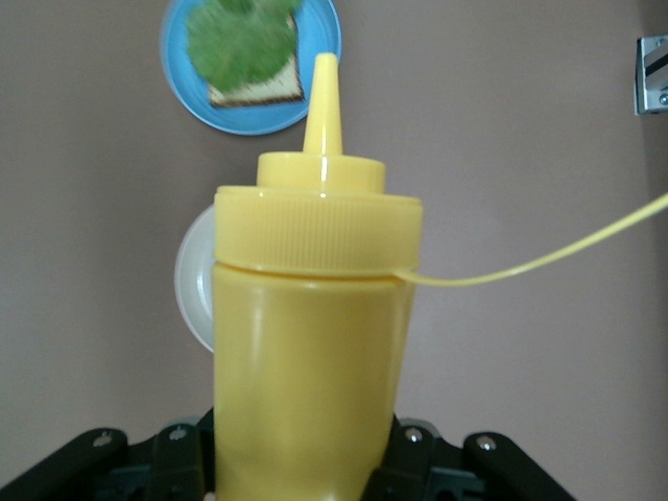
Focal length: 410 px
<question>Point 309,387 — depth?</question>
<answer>8.8 centimeters.</answer>
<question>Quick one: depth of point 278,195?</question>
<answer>8.2 centimeters.</answer>
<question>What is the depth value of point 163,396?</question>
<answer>47.4 centimeters.</answer>
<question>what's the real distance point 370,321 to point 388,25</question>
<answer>46.6 centimeters.</answer>
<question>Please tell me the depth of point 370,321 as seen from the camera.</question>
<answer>8.7 centimeters.</answer>
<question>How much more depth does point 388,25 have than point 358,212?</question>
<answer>37.7 centimeters.</answer>
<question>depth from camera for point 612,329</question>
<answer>44.2 centimeters.</answer>
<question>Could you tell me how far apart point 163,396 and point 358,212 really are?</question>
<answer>47.8 centimeters.</answer>
